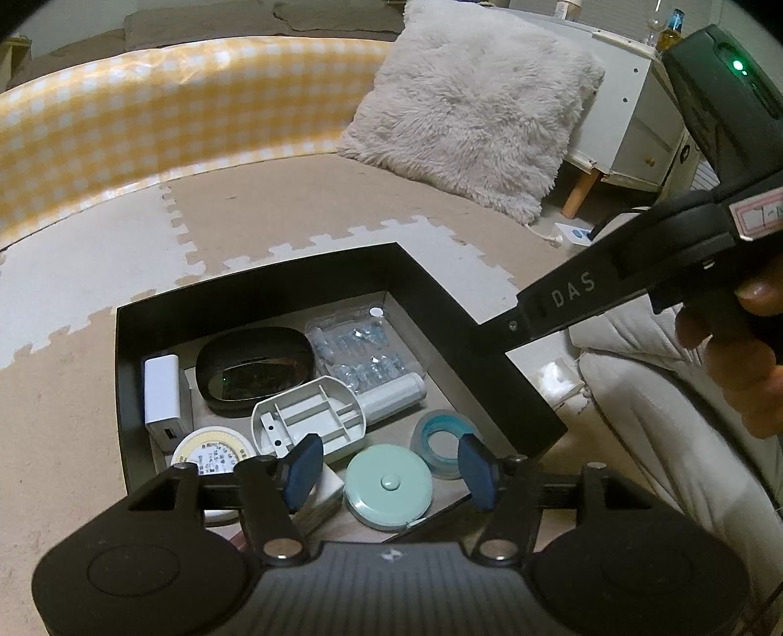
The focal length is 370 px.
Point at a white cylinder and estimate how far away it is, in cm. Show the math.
Pixel: (392, 392)
Endpoints: (387, 382), (399, 411)
Span in pixels = √((399 - 387)² + (411 - 382)²) = 31 px
True span ≈ 1.9 cm
Distance from the camera = focal length · true span / span in pixels = 370 · 1.9 / 31 = 22.7 cm
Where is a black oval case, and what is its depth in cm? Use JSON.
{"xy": [255, 365], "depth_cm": 21.1}
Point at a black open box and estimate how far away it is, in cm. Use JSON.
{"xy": [431, 289], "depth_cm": 23.8}
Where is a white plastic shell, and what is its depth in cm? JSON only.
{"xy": [309, 416], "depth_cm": 20.8}
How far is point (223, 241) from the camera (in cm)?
34.7
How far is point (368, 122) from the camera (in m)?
0.52
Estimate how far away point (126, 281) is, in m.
0.28
